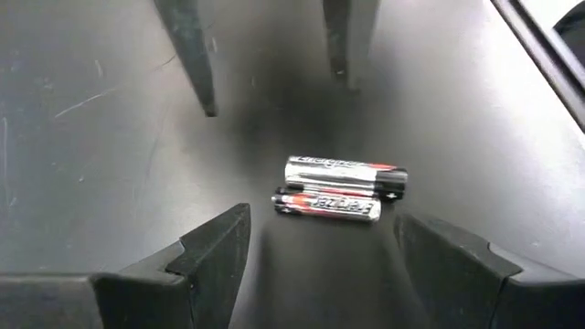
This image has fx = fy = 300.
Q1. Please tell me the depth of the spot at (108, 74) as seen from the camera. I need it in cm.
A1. Depth: 16.9 centimetres.

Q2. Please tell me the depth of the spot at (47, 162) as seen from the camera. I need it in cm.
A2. Depth: 14.6 centimetres.

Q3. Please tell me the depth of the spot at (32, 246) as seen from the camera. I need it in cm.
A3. Depth: 13.0 centimetres.

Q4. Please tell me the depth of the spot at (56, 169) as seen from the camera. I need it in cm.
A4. Depth: 14.5 centimetres.

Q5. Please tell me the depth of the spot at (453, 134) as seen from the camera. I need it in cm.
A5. Depth: 15.2 centimetres.

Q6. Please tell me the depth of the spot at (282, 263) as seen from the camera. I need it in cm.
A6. Depth: 12.8 centimetres.

